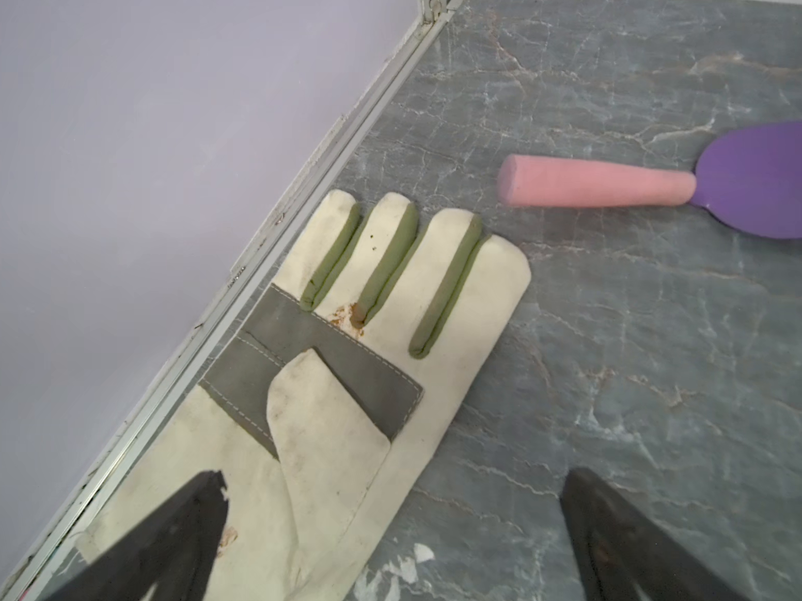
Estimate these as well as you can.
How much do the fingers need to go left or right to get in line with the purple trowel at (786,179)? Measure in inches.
Estimate: 8 in to the right.
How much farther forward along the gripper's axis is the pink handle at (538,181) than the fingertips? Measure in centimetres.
About 13 cm along the axis.
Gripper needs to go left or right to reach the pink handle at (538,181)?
From what I can see, right.
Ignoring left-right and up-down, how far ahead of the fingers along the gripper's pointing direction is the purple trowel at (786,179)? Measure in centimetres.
Approximately 13 cm.
